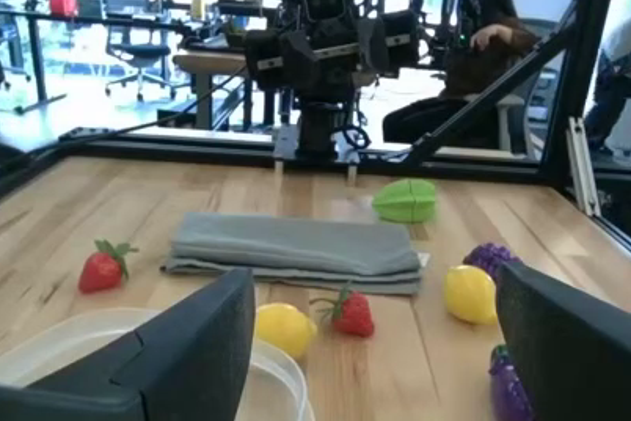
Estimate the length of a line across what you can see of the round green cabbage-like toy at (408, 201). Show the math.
Actual span ≈ 7.2 cm
Endpoints: (374, 201), (435, 201)
Apparent span = 435 − 374 = 61 px
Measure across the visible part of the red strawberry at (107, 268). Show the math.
Actual span ≈ 3.5 cm
Endpoints: (85, 262), (127, 275)
Apparent span = √((127 − 85)² + (275 − 262)²) = 44 px
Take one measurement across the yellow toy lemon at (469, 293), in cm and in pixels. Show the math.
Actual span ≈ 4.6 cm
Endpoints: (468, 265), (471, 322)
Apparent span = √((471 − 468)² + (322 − 265)²) = 57 px
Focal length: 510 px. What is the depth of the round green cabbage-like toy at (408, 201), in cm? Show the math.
Distance = focal length × actual span ÷ apparent span = 510 × 7.2 ÷ 61 = 60.2 cm
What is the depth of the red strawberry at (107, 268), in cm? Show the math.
Distance = focal length × actual span ÷ apparent span = 510 × 3.5 ÷ 44 = 40.6 cm
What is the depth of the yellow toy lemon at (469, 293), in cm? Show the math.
Distance = focal length × actual span ÷ apparent span = 510 × 4.6 ÷ 57 = 41.2 cm
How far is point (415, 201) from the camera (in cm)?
60.1
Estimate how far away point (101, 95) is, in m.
4.314
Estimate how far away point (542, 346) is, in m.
0.087
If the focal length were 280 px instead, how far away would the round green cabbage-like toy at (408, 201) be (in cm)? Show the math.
Distance = focal length × actual span ÷ apparent span = 280 × 7.2 ÷ 61 = 33.0 cm
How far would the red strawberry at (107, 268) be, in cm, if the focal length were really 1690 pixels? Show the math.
Distance = focal length × actual span ÷ apparent span = 1690 × 3.5 ÷ 44 = 134.4 cm
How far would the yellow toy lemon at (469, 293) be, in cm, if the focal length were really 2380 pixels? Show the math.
Distance = focal length × actual span ÷ apparent span = 2380 × 4.6 ÷ 57 = 192.1 cm
